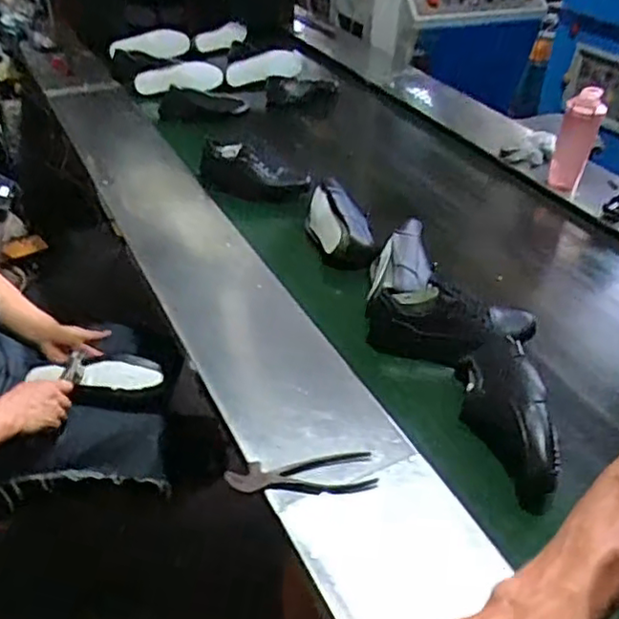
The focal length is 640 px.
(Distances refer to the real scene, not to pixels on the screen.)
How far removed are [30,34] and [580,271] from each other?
194.5 cm

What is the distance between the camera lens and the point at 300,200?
1572mm

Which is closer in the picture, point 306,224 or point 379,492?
point 379,492

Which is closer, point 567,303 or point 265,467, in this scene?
point 265,467

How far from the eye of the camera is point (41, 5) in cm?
226.5

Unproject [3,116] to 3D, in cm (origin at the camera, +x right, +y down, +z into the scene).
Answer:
(-110.9, -70.1, 232.2)

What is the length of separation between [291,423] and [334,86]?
4.536 feet

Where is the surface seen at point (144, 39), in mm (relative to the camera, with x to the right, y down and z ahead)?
(-569, -931, 2212)

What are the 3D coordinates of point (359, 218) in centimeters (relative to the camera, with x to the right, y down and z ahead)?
(10.7, -19.4, 136.6)

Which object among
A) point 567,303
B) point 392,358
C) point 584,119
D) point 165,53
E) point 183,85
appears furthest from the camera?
point 165,53

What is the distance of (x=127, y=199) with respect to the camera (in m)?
1.754

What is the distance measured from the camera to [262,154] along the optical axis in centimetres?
151.3

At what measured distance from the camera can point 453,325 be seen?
1.089 meters

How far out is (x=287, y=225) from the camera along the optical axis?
1688mm

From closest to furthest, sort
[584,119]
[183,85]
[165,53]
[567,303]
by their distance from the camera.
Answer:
[567,303]
[584,119]
[183,85]
[165,53]

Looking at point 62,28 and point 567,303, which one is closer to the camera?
point 567,303

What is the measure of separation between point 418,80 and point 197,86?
879 mm

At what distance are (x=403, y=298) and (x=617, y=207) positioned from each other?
2.644 ft

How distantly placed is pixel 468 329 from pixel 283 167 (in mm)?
640

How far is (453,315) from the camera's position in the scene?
1093mm

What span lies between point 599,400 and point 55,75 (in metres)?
2.040

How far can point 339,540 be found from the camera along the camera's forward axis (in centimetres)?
80.5

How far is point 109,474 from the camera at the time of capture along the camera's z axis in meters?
1.123
